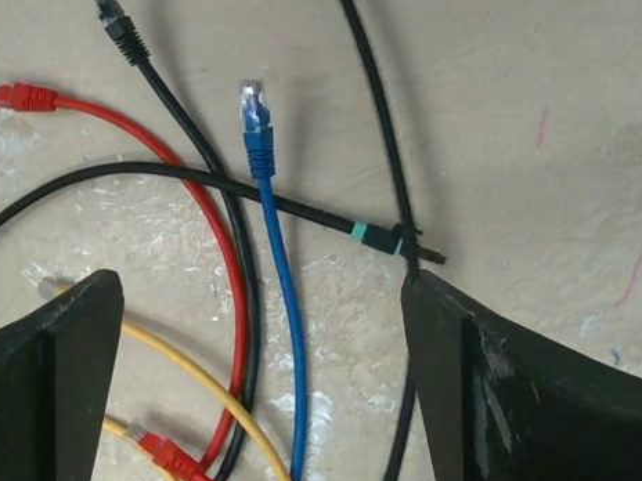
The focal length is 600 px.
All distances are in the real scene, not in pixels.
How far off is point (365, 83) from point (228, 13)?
76 millimetres

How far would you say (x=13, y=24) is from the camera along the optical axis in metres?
0.307

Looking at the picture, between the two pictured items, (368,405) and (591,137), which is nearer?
(591,137)

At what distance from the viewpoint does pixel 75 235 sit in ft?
1.028

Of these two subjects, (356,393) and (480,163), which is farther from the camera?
(356,393)

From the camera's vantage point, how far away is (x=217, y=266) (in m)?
0.299

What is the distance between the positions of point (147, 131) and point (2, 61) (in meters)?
0.097

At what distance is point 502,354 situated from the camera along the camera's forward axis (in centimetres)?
9.4

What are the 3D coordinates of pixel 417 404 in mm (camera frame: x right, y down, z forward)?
(44, 76, 285)

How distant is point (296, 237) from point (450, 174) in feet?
0.250

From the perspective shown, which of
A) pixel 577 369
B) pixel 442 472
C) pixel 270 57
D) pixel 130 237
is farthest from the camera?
pixel 130 237

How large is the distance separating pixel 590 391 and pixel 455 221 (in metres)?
0.199

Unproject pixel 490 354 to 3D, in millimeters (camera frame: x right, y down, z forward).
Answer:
(26, 18, 97)

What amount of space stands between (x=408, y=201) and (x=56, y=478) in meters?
0.198

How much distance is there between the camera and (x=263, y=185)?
27.3 cm

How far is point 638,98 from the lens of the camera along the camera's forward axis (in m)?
0.254

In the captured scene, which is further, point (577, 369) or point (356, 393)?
point (356, 393)

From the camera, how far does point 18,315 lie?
1.071 feet

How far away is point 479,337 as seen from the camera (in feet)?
0.337

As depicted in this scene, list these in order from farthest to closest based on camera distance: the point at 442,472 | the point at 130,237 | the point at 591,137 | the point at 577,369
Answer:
the point at 130,237 > the point at 591,137 > the point at 442,472 > the point at 577,369

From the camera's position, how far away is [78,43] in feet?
0.987

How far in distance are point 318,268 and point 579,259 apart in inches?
4.46

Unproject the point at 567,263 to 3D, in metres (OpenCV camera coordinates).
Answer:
(0.105, 0.010, 0.267)
